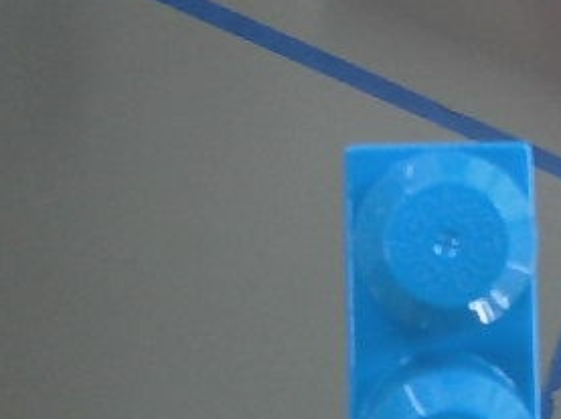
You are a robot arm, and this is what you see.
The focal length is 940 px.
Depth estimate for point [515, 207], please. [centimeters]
approximately 13.0cm
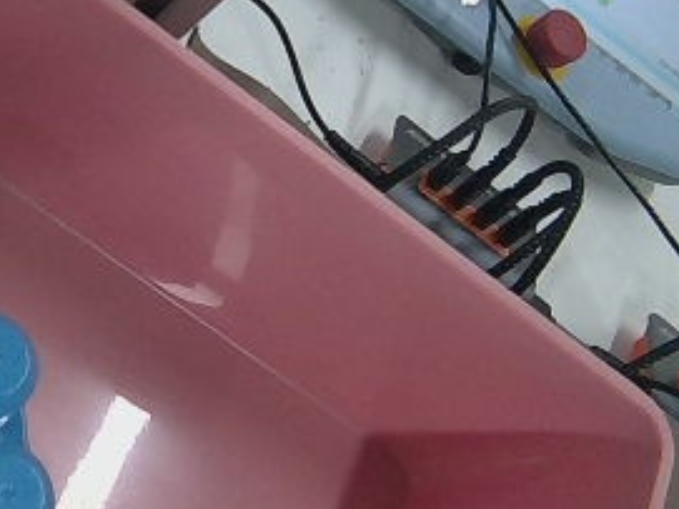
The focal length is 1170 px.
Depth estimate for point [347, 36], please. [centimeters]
approximately 60.3cm
